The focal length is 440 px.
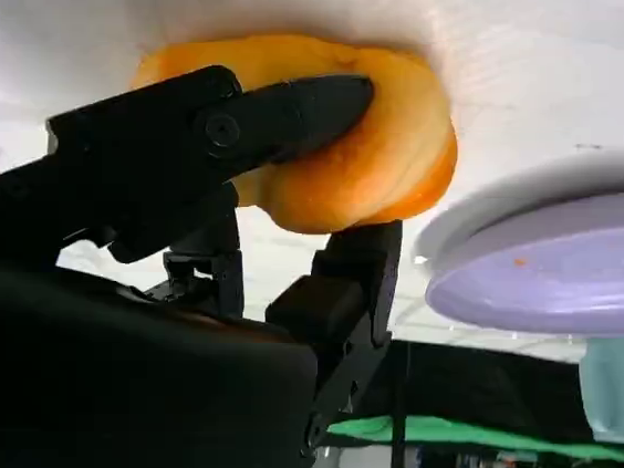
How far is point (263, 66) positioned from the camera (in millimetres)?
108

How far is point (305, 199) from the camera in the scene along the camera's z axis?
4.27 inches

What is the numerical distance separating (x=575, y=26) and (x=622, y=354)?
0.398 metres

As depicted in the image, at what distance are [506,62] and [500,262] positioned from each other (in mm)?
159

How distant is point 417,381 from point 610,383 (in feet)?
1.383

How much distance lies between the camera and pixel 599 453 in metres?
0.823

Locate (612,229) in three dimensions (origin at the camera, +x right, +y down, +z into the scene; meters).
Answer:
(0.108, -0.002, 0.151)

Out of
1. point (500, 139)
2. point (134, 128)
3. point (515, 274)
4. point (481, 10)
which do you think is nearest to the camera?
point (134, 128)

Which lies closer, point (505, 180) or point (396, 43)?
point (396, 43)

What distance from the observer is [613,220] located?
0.501 feet

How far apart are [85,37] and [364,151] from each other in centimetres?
8.7

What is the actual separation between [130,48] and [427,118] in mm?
87

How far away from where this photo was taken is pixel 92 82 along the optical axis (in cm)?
14.1

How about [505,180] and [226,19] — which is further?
[505,180]

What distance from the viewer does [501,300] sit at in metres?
0.299

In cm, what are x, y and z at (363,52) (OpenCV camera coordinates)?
(1.3, -4.6, 11.1)

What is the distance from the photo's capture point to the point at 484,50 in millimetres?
116

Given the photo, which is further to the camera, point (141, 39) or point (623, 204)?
point (623, 204)

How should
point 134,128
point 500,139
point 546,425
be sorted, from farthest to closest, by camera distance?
1. point 546,425
2. point 500,139
3. point 134,128

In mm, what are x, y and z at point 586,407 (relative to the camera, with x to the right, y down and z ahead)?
(254, 161, 387)

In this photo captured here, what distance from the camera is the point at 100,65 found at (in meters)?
0.134

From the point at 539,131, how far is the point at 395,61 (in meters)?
0.066

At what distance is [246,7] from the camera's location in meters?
0.111
